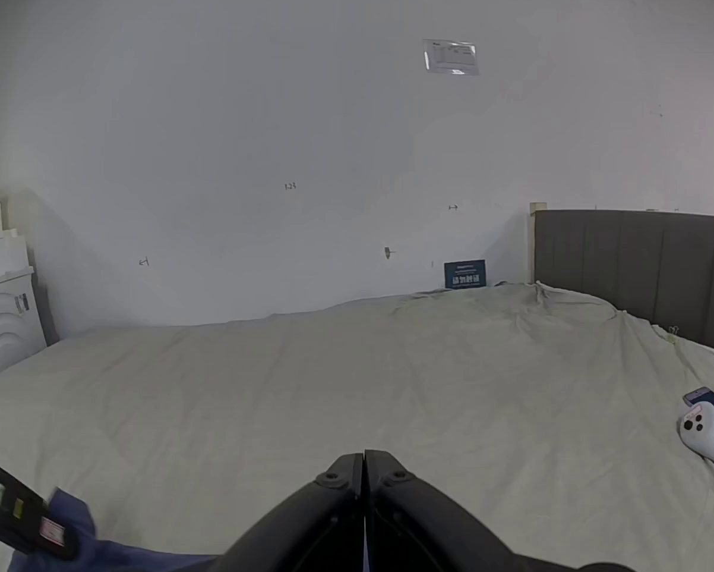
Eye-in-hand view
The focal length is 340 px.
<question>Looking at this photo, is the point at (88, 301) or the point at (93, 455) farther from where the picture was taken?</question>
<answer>the point at (88, 301)</answer>
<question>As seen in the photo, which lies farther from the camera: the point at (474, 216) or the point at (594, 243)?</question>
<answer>the point at (474, 216)</answer>
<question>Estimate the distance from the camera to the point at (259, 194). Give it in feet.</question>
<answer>3.9 feet</answer>
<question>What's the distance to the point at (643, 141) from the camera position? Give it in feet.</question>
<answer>4.0 feet</answer>
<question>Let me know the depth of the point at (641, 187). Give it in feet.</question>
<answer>4.2 feet</answer>
